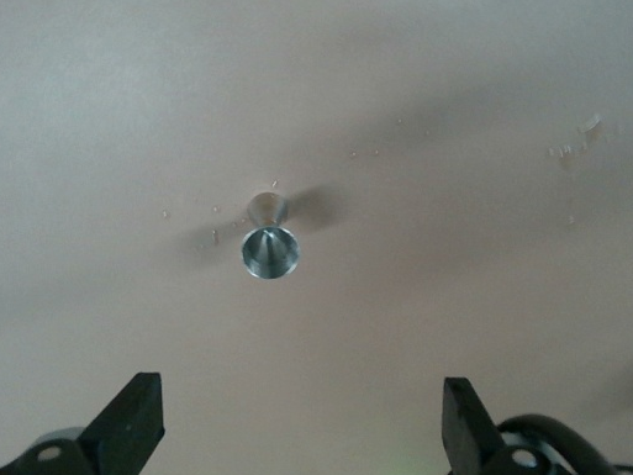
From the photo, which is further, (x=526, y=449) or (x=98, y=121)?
(x=98, y=121)

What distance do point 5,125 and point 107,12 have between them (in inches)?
5.62

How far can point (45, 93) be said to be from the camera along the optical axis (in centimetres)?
44.1

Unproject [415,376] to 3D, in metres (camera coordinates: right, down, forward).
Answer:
(0.125, 0.176, 0.607)

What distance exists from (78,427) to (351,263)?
1.223 feet

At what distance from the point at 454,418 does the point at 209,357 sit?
46.3 cm

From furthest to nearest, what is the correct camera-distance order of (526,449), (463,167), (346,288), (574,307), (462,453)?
1. (574,307)
2. (346,288)
3. (463,167)
4. (462,453)
5. (526,449)

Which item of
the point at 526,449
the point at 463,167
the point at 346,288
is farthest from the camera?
the point at 346,288

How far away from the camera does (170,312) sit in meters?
0.54

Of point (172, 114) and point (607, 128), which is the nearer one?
point (172, 114)

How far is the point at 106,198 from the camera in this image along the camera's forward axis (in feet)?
1.58

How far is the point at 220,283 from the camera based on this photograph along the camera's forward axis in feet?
1.74

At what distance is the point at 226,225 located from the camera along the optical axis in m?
0.51

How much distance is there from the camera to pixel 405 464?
656 mm

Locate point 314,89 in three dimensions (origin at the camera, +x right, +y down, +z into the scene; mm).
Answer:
(-2, -146, 467)

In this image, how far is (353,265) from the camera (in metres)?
0.54

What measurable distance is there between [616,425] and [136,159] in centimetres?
73.2

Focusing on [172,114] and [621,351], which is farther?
[621,351]

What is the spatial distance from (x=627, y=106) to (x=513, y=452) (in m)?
0.54

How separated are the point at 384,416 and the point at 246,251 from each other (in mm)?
347

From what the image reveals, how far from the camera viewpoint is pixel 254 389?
0.58m

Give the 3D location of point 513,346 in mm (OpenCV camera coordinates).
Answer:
(254, 139, 609)

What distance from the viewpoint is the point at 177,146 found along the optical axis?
47.2 cm
